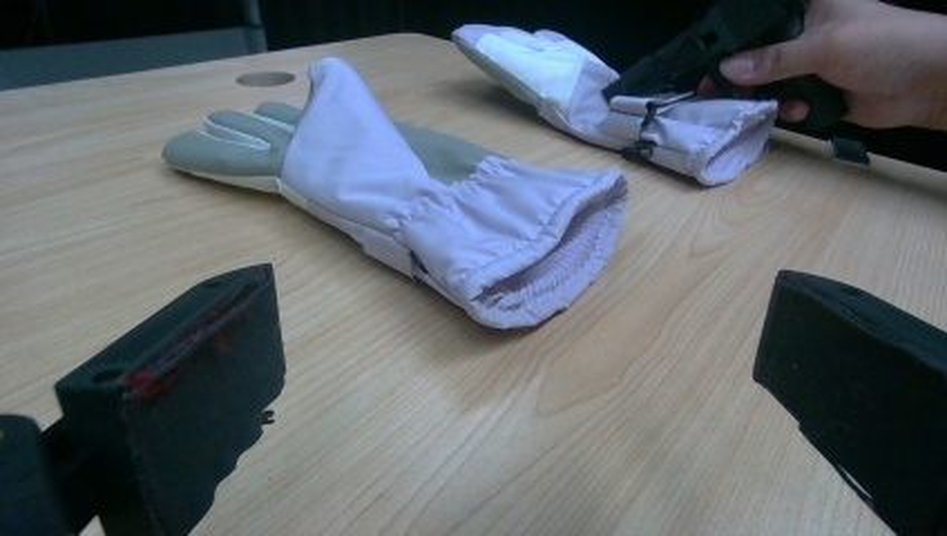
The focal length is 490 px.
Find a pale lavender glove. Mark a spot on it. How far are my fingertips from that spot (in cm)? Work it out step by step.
Where the fingertips would meet: pixel (515, 300), depth ≈ 11.4 cm
Pale lavender glove: pixel (702, 137), depth ≈ 29.7 cm
Forward = object depth − fingertip depth = 29.7 − 11.4 = 18.3 cm
Right of the fingertips ≈ 13.1 cm
Down from the fingertips ≈ -8.8 cm
Total distance = √(forward² + right² + down²) = √(18.3² + 13.1² + (-8.8)²) = 24.2 cm
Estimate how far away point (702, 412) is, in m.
0.16
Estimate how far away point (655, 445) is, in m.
0.15
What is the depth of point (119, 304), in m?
0.19
